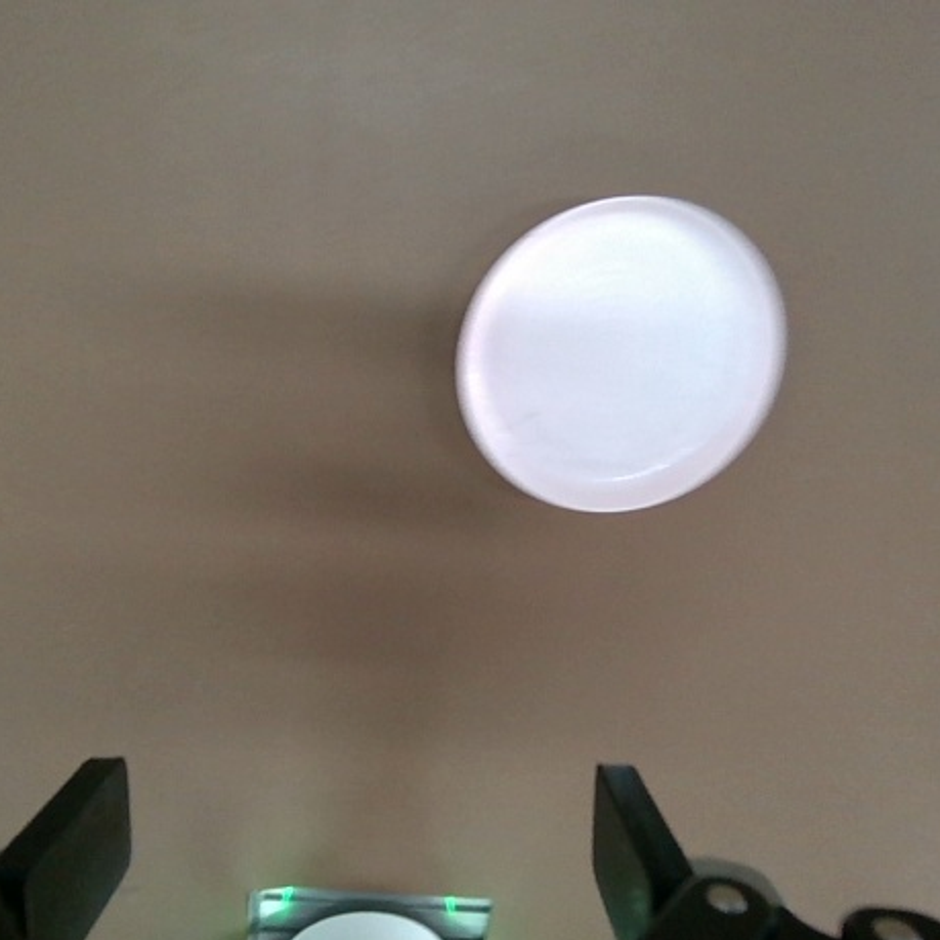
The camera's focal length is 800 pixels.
EE-frame vertical error the pink plate at column 621, row 355 - 0.106 m up
lateral correction for the pink plate at column 621, row 355 - right
end effector to the pink plate at column 621, row 355 axial - 0.323 m
